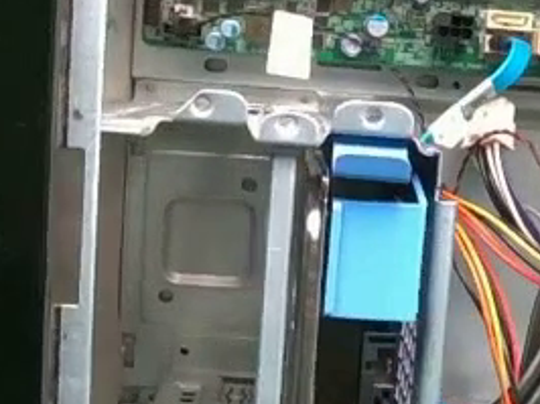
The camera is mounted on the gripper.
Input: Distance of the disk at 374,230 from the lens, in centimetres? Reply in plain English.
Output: The depth of the disk at 374,230 is 18.0 centimetres.
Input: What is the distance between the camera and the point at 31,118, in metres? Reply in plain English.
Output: The camera is separated from the point at 31,118 by 0.161 metres.
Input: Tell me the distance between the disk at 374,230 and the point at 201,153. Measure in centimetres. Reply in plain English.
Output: The segment joining the disk at 374,230 and the point at 201,153 has a length of 16.9 centimetres.
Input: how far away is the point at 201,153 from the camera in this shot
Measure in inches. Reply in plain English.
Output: The point at 201,153 is at a depth of 13.3 inches.
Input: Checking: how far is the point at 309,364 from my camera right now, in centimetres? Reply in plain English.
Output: Measured from the camera, the point at 309,364 is 19.0 centimetres away.
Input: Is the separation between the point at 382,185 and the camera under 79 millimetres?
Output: nope
